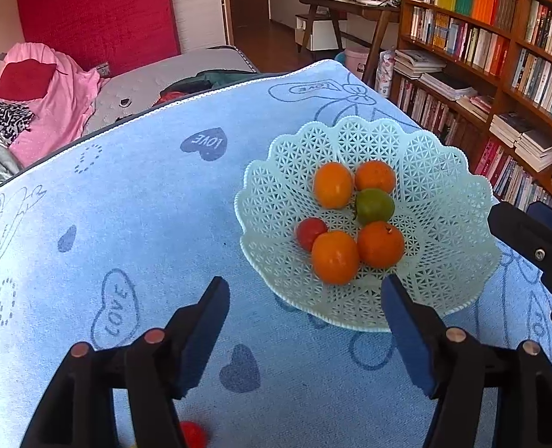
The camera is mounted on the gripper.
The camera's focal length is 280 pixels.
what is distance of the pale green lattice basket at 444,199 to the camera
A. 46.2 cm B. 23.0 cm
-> B. 23.0 cm
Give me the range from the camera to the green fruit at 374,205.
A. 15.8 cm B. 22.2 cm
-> B. 22.2 cm
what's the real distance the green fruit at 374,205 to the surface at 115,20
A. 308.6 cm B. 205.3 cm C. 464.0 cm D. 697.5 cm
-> A. 308.6 cm
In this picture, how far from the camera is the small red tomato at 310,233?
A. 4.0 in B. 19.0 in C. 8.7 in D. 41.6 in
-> C. 8.7 in
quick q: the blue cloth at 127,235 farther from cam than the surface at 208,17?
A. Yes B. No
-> B. No
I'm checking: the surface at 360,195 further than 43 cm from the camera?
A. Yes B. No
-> B. No
